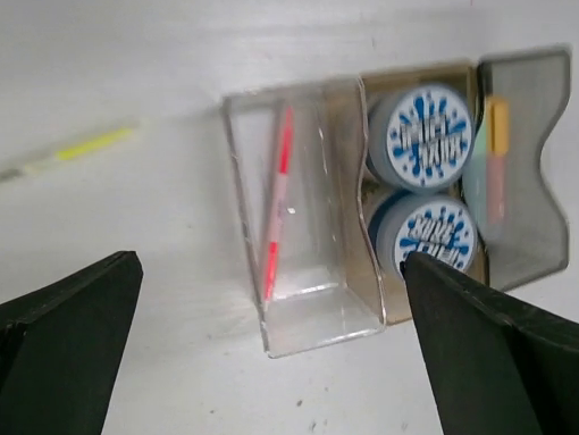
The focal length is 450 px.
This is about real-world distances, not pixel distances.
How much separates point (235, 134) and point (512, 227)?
9.27 inches

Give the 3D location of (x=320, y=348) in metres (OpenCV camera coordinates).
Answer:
(0.025, 0.105, 0.358)

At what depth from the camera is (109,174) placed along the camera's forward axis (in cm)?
28.4

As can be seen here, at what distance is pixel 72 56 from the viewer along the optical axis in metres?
0.26

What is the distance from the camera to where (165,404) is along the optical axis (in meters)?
0.33

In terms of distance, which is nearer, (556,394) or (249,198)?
(556,394)

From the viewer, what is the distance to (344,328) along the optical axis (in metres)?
0.36

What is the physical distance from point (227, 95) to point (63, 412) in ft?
0.76

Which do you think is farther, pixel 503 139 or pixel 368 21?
pixel 503 139

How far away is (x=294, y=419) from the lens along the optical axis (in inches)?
14.40

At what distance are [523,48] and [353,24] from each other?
0.500 feet

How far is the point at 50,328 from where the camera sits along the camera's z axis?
95 mm

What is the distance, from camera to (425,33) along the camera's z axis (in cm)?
32.7

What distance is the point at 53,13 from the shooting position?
0.843 ft

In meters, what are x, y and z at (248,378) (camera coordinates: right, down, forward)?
(-0.032, 0.125, 0.345)

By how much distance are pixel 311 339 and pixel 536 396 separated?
29.0 centimetres

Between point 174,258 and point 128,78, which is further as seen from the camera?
point 174,258
